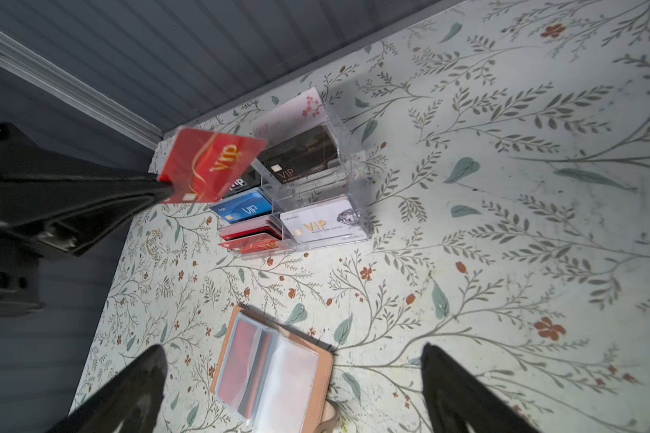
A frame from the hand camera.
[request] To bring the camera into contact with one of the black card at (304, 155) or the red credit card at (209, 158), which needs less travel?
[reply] The red credit card.
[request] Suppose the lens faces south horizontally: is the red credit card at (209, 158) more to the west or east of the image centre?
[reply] East.
